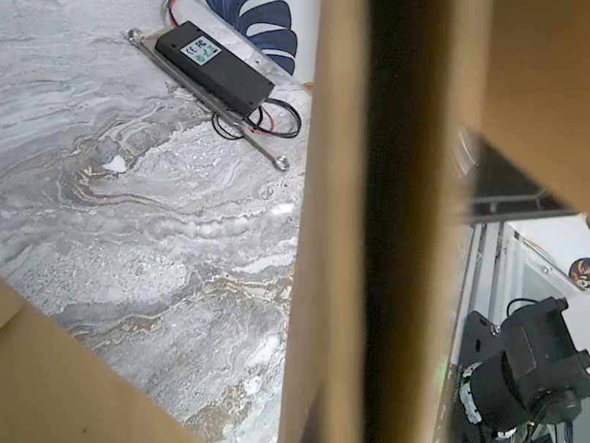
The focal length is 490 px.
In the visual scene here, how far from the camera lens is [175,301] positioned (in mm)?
464

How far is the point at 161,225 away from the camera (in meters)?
0.494

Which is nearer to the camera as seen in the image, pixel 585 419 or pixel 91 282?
pixel 91 282

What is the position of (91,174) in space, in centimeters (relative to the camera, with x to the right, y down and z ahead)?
(-18.7, -4.6, 48.9)

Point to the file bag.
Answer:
(337, 253)

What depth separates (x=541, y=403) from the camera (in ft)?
1.538

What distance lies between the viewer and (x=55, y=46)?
1.796 ft

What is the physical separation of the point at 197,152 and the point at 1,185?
0.183m

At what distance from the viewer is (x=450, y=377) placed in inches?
21.56

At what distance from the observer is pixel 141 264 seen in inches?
18.38

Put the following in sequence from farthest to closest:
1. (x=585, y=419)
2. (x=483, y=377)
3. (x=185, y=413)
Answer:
1. (x=585, y=419)
2. (x=483, y=377)
3. (x=185, y=413)

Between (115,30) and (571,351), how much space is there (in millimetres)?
587

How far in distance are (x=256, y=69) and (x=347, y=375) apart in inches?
26.10

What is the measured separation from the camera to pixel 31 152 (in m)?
0.472

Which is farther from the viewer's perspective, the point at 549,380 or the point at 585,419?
the point at 585,419

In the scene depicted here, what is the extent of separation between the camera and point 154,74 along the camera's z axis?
0.594m

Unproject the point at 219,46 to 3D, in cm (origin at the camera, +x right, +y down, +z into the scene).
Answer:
(-9.7, -21.7, 63.6)

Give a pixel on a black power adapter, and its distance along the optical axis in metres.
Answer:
(214, 72), 0.605 metres

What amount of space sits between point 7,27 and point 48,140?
0.472ft
